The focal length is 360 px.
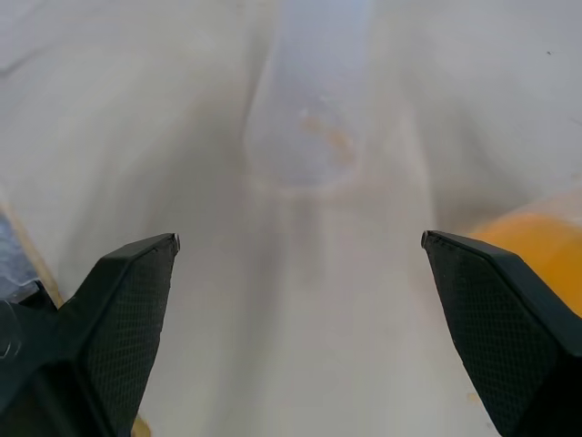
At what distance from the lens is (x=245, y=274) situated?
8.21 inches

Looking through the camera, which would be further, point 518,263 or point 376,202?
point 376,202

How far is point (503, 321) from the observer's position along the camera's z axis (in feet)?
0.216

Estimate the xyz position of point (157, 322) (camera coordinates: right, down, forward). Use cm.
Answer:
(-3.1, 2.5, 8.6)

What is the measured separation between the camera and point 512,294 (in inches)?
2.53

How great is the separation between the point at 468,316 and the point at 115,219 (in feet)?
0.708

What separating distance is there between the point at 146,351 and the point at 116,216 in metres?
0.176

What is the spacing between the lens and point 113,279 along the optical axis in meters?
0.067

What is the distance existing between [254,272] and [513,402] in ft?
0.517

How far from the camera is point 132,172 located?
9.87 inches

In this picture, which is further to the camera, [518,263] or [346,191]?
[346,191]

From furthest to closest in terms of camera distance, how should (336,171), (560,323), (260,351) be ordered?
(336,171), (260,351), (560,323)

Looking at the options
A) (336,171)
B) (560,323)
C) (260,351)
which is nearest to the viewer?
(560,323)

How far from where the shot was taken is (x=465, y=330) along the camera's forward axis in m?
0.079

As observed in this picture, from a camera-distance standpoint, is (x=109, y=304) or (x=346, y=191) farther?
(x=346, y=191)

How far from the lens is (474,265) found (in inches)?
3.01

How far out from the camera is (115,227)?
0.747 feet

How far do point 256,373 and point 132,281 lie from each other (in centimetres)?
12.5

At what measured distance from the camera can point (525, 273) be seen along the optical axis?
0.069 metres

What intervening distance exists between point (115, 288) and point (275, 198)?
18.0 cm

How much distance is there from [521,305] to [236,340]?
5.81 inches

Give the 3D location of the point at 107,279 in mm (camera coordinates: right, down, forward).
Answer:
(-34, 12, 67)

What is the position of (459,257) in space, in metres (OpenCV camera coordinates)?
(0.040, 0.009, 0.083)
